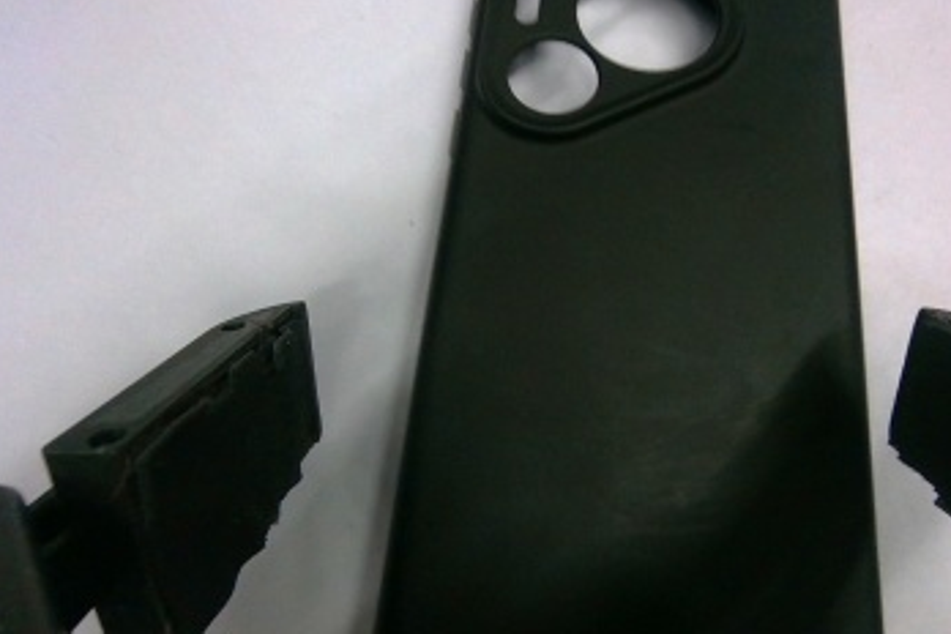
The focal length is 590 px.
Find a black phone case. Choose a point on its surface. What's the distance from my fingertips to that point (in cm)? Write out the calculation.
Where the fingertips would meet: at (603, 341), depth: about 11.2 cm
Black phone case: at (635, 493), depth: about 8.6 cm
Forward = object depth - fingertip depth = 8.6 - 11.2 = -2.6 cm
Right of the fingertips: about 0.2 cm
Down from the fingertips: about 2.1 cm
Distance = sqrt(forward^2 + right^2 + down^2) = sqrt((-2.6)^2 + 0.2^2 + 2.1^2) = 3.3 cm
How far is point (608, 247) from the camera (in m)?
0.10
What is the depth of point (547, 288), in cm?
9.4
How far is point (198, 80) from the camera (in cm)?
12.5
